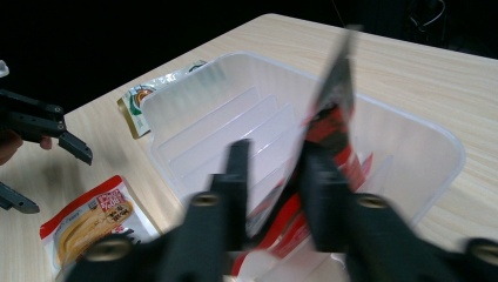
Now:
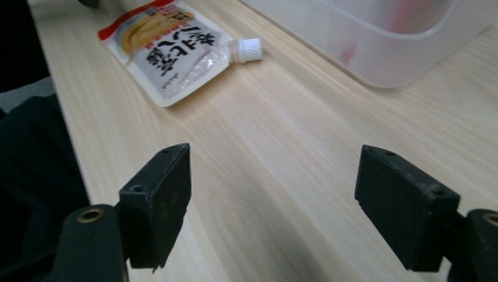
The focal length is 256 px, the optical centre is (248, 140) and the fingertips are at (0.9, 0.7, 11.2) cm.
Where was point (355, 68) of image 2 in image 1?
out of view
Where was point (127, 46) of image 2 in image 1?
[61, 252]
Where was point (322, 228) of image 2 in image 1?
out of view
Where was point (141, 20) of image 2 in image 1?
[82, 216]
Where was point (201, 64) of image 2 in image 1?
out of view
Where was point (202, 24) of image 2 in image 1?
[138, 221]
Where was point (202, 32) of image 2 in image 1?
[133, 239]
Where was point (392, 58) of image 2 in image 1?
out of view
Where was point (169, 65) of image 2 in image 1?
out of view
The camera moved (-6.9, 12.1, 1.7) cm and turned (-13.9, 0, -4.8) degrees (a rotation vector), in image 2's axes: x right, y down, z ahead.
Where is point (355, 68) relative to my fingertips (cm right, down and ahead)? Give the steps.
Same point in image 1: out of view, so can't triangulate
Estimated depth ≈ 17.9 cm
Right of the camera = (x − centre x) × depth / focal length = (355 − 248) × 17.9 / 256 = 7.5 cm
Down from the camera = (y − centre y) × depth / focal length = (68 − 140) × 17.9 / 256 = -5.0 cm
From the fingertips = (right, down, depth) − fingertips = (7.5, -5.0, 17.9) − (0.9, 0.7, 11.2) = (6.6, -5.7, 6.7) cm
Would the fingertips close on that exact spot? no
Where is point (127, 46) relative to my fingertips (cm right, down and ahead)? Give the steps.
Same point in image 1: (61, 252)
Lens distortion: small
Without the rotation = (61, 252) rotated by (13.9, 0, 4.8) degrees = (67, 169)
Disparity in y = 169 − 46 = 123 px
Pixels from centre = 169 − 140 = 29 px
Depth = (focal length × move down − pixels from centre × move ahead) / disparity = (256 × 12.1 − 29 × 1.7) / 123 = (3097.6 − 49.3) / 123 = 3048.3 / 123 = 24.8 cm
Right of the camera = (x − centre x) × depth / focal length = (127 − 248) × 24.8 / 256 = -11.7 cm
Down from the camera = (y − centre y) × depth / focal length = (46 − 140) × 24.8 / 256 = -9.1 cm
From the fingertips = (right, down, depth) − fingertips = (-11.7, -9.1, 24.8) − (0.9, 0.7, 11.2) = (-12.6, -9.8, 13.6) cm
Would the fingertips close on that exact spot? no
